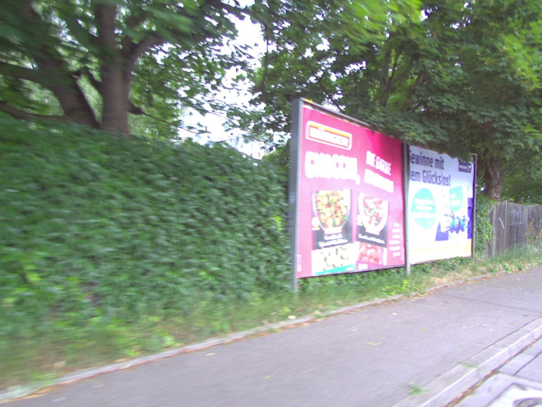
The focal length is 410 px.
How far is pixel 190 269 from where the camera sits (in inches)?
189

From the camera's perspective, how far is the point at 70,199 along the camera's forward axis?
13.0 ft

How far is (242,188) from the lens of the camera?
5820 millimetres

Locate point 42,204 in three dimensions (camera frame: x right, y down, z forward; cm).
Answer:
(-217, 1, 373)

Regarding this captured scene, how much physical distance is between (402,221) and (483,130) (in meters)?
2.18

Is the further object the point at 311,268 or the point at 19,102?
the point at 311,268

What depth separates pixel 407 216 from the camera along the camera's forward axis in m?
9.04

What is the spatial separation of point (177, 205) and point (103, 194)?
943 millimetres

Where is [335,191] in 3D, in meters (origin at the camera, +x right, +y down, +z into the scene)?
(1.06, -0.19, 7.11)

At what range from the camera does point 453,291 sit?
7.90 meters

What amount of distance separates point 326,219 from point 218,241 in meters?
2.34

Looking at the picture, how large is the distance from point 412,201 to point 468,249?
317cm

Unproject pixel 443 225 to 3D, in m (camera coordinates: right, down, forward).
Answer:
(4.10, 0.51, 10.39)

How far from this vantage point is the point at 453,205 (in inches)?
426

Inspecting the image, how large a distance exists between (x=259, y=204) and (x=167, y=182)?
157cm

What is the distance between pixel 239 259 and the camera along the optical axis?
18.0 ft

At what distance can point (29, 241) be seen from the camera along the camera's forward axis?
352cm

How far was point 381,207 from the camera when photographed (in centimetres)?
837

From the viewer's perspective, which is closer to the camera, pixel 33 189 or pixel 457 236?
pixel 33 189

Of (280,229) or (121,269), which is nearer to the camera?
(121,269)

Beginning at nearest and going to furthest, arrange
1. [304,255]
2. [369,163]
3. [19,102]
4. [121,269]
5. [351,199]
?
[121,269] < [19,102] < [304,255] < [351,199] < [369,163]

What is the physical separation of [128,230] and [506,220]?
13445 mm

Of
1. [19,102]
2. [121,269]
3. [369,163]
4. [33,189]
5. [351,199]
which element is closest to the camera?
[33,189]
